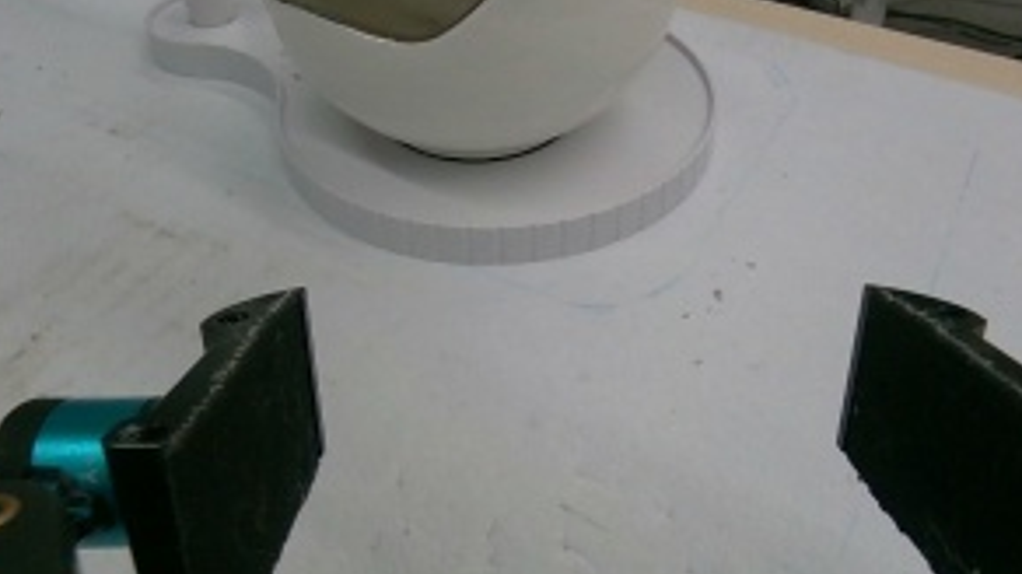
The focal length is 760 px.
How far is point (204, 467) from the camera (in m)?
0.078
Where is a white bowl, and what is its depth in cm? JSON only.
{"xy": [474, 57], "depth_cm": 20.9}
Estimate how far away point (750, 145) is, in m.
0.290
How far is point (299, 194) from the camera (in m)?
0.274
